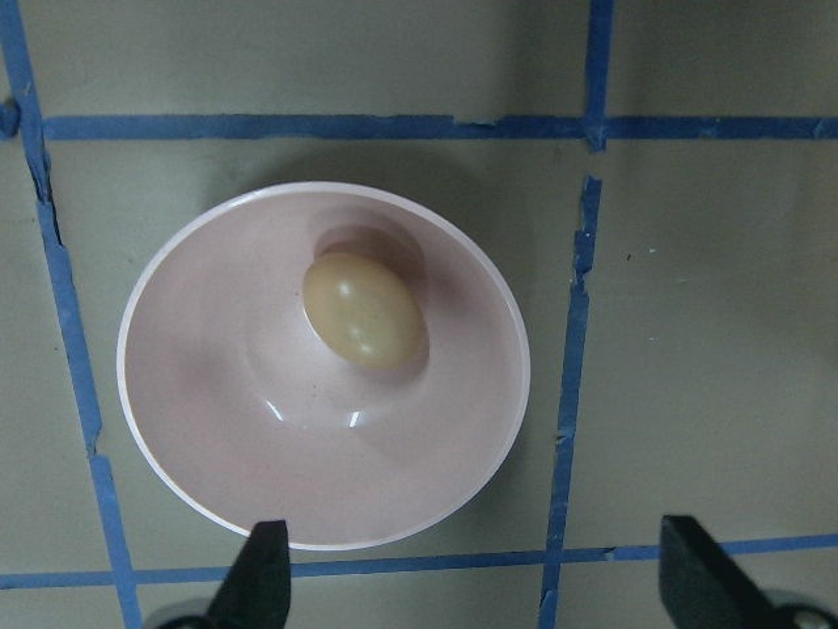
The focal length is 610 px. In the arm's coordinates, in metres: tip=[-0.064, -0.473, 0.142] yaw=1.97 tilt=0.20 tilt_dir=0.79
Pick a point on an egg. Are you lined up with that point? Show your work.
Egg: at (362, 311)
Going straight down, the gripper lands at: (429, 360)
Gap right in the image ≈ -0.029 m
Gap up in the image ≈ 0.032 m
Image right, in the arm's axes = (cos(yaw), sin(yaw)) = (cos(1.97), sin(1.97)) = (-0.389, 0.921)
Image up, in the arm's axes = (-sin(yaw), cos(yaw)) = (-0.921, -0.389)
Move = gap right × image right + gap up × image up = -0.029 × (-0.389, 0.921) + 0.032 × (-0.921, -0.389) = (-0.018, -0.039) m
New position = tip + move = (-0.064, -0.473) + (-0.018, -0.039) = (-0.082, -0.512) m
Distance to move = √((-0.018)² + (-0.039)²) = 0.043 m
Lined up (within 0.02 m)? 0.043 ≥ 0.02, so no
